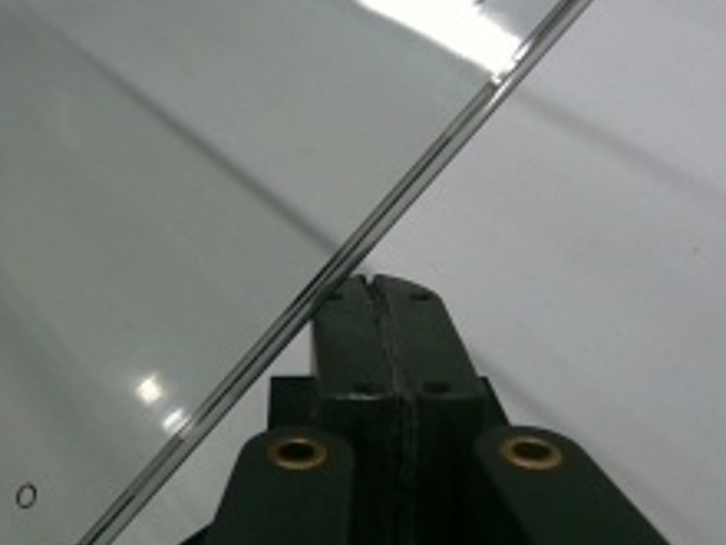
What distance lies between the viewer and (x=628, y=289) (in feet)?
0.553

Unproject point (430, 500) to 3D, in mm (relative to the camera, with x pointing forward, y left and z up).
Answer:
(75, -7, -24)

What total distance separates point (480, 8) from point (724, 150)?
0.305 ft

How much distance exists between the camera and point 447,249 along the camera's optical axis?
0.178 metres

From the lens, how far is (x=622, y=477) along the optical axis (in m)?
0.140

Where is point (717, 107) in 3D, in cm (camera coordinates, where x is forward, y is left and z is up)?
(20.9, -9.8, 4.6)

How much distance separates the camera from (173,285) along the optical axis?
17.2 cm

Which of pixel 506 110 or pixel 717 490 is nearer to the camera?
pixel 717 490

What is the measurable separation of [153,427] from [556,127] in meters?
0.135

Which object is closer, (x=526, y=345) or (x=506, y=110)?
(x=526, y=345)

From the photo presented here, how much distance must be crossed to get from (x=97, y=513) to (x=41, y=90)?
5.85 inches

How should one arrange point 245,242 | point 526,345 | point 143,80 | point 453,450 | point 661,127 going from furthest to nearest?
point 143,80
point 661,127
point 245,242
point 526,345
point 453,450

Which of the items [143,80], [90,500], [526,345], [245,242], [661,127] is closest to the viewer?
[90,500]

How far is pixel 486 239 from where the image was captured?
0.589 feet

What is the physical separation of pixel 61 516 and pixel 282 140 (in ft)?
0.383

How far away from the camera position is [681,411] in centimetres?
14.9

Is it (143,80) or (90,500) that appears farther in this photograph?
(143,80)

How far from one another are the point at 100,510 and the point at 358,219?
92 mm

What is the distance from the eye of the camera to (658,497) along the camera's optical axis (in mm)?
137

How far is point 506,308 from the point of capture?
16.6 centimetres

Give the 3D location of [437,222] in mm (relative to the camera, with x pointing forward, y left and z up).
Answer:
(183, -18, 12)

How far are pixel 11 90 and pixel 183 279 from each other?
0.107 metres

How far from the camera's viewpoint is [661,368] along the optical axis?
0.508ft
